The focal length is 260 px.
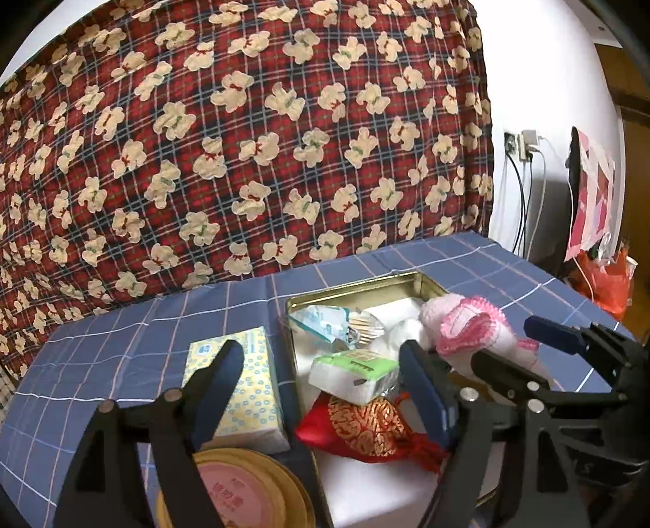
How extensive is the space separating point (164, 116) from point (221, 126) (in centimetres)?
10.7

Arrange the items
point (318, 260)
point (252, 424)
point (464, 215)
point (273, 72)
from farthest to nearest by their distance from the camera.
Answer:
point (464, 215) > point (318, 260) > point (273, 72) > point (252, 424)

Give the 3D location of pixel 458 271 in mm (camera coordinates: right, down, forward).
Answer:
(257, 12, 439)

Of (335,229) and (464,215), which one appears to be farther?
(464,215)

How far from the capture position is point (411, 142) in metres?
0.48

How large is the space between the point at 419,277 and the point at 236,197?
33.5cm

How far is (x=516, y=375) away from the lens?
0.305 ft

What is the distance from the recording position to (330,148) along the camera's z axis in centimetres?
45.3

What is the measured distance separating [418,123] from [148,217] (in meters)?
0.57

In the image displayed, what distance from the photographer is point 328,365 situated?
170 millimetres

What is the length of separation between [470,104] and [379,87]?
25.0 cm

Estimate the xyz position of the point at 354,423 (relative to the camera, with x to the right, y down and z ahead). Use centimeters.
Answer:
(2.1, 10.7, 14.6)

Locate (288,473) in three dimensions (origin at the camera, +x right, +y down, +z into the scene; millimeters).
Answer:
(-25, 147, 132)

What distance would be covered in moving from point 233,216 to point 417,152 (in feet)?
1.33

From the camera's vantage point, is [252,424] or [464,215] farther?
[464,215]

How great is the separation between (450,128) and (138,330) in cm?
79.4

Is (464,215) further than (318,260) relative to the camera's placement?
Yes

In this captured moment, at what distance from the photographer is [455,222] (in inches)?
23.97

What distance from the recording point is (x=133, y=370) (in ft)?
0.87

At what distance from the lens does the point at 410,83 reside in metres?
0.43

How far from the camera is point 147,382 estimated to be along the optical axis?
0.811 feet

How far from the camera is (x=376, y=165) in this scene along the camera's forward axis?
49.2 centimetres

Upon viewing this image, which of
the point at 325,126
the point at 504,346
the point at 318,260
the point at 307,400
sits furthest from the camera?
the point at 318,260
